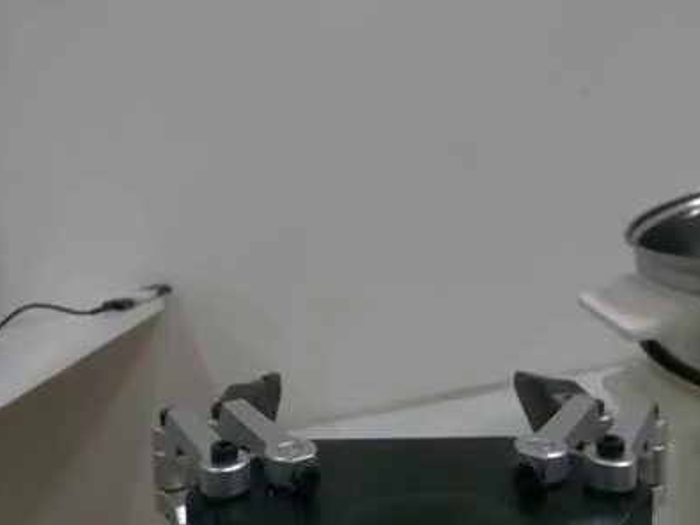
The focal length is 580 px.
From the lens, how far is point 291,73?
0.69m

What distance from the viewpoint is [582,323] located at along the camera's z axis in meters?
0.69

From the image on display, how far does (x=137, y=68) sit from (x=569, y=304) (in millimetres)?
598

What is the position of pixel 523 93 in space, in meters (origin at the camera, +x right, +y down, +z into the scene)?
(0.196, -0.191, 0.646)

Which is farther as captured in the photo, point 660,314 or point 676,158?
point 676,158

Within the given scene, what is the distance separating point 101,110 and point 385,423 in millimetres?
522

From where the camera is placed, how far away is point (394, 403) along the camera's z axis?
2.428ft

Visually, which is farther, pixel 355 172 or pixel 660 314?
pixel 355 172

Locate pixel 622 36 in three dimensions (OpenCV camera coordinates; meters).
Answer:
(0.297, -0.246, 0.615)

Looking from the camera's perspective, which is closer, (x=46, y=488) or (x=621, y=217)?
(x=621, y=217)

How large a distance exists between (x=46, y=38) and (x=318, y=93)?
0.35 m

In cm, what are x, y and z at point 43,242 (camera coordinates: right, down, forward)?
(-40.4, -2.7, 77.7)

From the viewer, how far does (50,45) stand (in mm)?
729

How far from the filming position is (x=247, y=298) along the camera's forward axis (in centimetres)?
74.5

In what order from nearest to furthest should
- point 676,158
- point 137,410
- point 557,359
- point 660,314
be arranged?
point 660,314
point 676,158
point 557,359
point 137,410

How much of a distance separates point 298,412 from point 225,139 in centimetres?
35.7

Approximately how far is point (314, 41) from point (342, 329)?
0.35 m

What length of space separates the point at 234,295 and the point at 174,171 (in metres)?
0.17

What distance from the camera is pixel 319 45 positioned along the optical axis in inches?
26.49

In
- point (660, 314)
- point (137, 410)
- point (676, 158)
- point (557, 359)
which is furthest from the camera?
point (137, 410)

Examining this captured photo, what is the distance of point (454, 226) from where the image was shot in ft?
2.26

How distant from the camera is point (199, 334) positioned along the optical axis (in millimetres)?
763

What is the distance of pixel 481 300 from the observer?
0.70 meters
